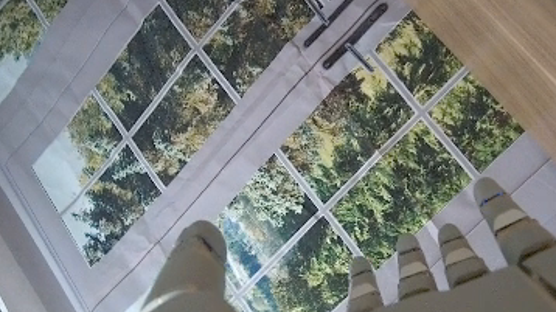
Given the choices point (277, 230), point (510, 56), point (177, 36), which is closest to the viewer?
point (510, 56)

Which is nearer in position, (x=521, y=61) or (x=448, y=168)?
(x=521, y=61)

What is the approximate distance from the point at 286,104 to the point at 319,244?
0.206 meters

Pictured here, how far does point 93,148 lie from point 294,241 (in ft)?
1.379

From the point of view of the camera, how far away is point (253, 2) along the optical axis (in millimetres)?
610

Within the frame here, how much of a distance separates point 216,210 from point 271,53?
9.79 inches

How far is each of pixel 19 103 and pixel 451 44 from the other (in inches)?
31.75

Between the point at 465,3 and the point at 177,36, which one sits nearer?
the point at 465,3

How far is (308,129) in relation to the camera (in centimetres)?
54.3

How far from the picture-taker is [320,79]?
1.776 feet

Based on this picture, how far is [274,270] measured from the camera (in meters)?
0.544

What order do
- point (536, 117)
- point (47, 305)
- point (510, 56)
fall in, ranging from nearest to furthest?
point (510, 56), point (536, 117), point (47, 305)

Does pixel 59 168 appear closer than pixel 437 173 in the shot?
No

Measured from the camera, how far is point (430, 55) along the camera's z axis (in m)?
0.482

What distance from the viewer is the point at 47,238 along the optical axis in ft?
2.458

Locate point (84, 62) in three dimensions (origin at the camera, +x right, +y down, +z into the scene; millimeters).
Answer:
(-339, -149, 751)

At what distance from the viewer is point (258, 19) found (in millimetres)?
601

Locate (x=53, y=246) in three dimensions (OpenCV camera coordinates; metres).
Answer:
(-0.408, 0.162, 0.740)

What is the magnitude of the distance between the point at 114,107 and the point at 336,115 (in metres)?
0.417

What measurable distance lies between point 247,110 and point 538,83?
413 mm

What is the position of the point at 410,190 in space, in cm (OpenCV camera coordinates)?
(19.3, 4.4, 47.0)

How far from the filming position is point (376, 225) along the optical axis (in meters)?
0.485

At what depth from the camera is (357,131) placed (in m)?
0.511
